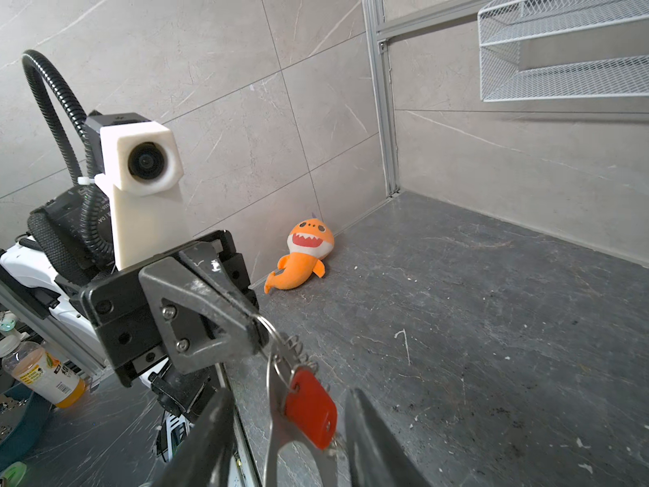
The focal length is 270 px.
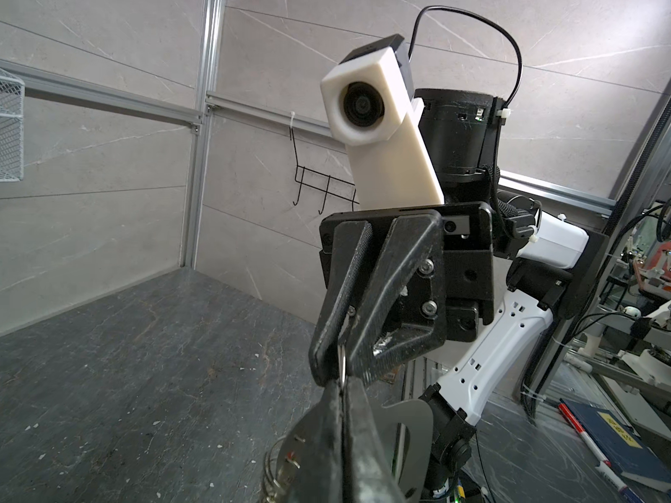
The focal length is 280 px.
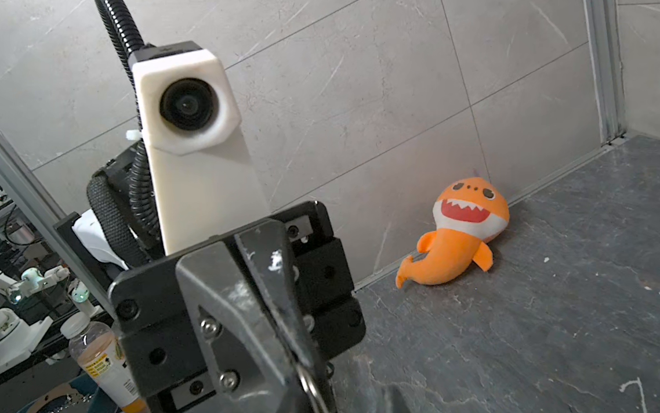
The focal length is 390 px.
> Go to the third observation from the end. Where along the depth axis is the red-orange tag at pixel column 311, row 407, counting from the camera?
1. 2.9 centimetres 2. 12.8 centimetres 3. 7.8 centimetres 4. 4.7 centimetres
2
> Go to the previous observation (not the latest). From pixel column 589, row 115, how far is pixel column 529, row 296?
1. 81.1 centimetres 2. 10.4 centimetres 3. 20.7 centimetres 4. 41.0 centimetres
4
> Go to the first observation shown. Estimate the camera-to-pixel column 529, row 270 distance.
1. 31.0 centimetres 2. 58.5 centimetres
2
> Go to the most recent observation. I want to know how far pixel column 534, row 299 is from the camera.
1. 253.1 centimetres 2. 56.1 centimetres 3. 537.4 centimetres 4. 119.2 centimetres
2
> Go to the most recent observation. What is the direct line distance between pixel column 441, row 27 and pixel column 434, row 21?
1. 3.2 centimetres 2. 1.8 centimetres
2
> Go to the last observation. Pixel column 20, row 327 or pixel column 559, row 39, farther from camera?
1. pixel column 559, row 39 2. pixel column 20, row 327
2
